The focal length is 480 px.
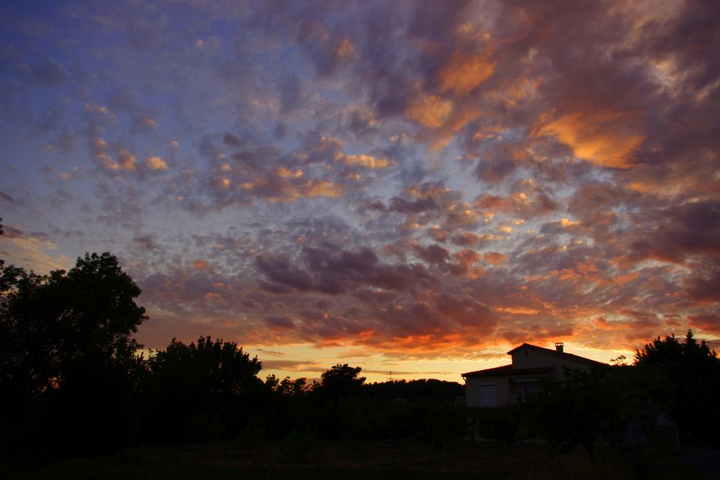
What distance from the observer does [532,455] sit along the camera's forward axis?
29.2m

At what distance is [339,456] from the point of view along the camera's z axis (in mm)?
30922

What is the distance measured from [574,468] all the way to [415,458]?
15142 mm

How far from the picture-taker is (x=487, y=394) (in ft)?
149

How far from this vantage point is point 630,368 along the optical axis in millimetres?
33375

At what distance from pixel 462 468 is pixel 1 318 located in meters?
33.9

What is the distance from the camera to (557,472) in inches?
616

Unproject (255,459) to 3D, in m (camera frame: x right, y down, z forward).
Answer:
(-5.98, 12.54, 27.39)

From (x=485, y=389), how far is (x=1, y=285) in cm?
4095

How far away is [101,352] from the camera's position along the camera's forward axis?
85.3 ft

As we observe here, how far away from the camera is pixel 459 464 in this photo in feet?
82.3

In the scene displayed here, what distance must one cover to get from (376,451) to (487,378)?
15093 millimetres

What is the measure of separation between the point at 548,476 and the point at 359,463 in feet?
44.2

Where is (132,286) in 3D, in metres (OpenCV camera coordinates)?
(-18.67, 3.85, 39.41)

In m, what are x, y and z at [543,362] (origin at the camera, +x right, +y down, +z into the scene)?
(16.84, 11.21, 43.91)

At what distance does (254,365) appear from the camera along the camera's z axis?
196 ft

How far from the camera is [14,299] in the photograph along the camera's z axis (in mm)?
35750
